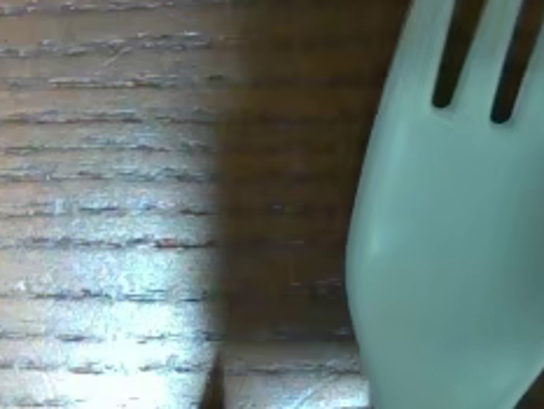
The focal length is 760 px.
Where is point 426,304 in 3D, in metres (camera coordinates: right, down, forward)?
(0.018, 0.011, 0.084)

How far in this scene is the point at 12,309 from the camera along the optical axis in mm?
98

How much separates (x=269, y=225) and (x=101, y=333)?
0.027 metres

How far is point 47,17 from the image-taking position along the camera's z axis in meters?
0.086

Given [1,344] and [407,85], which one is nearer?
[407,85]

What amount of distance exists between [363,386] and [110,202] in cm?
3.8

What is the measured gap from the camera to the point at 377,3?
0.259 ft

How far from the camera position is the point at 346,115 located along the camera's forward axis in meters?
0.083

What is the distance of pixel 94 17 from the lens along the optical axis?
8.5 cm

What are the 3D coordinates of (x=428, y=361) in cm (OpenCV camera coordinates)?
(1.8, 1.8, 8.6)

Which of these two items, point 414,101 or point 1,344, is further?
point 1,344

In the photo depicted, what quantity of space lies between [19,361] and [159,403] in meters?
0.019

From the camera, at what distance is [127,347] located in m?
0.097

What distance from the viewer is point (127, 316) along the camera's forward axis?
9.5 cm

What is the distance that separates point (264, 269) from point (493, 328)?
1.08 inches

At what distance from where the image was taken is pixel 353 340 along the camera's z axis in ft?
0.298

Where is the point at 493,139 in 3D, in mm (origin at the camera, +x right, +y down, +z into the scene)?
(23, -7, 78)

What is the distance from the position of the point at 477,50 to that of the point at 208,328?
0.150 feet

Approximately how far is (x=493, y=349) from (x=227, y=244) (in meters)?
0.033

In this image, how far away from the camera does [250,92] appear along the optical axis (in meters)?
0.084
